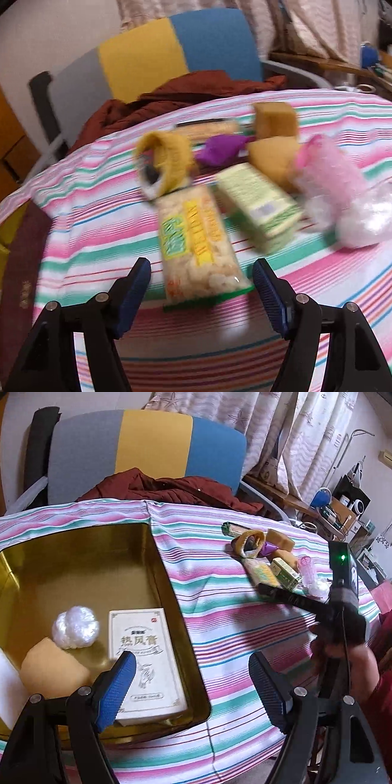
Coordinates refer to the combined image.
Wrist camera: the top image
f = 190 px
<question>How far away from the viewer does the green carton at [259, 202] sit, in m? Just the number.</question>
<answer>0.117</answer>
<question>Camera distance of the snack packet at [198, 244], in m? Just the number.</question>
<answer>0.116</answer>
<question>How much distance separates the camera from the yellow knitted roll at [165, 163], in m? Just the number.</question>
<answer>0.144</answer>
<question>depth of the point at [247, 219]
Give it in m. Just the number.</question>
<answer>0.116</answer>
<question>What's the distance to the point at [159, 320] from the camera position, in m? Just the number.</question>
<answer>0.103</answer>
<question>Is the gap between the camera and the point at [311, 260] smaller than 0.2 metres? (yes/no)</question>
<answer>Yes</answer>
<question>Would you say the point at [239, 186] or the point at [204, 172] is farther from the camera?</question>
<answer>point at [204, 172]</answer>
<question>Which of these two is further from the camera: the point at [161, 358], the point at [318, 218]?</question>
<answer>point at [318, 218]</answer>
